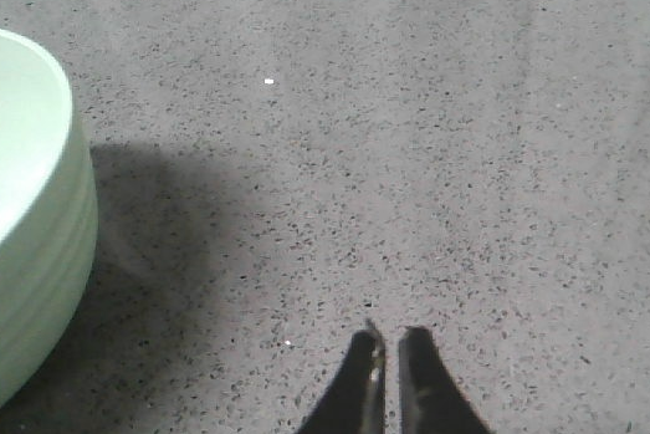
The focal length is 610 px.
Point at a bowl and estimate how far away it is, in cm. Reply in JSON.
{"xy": [19, 208], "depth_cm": 17.6}
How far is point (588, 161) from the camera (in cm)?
30.8
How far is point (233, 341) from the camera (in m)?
0.25
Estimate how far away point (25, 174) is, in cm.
27.9
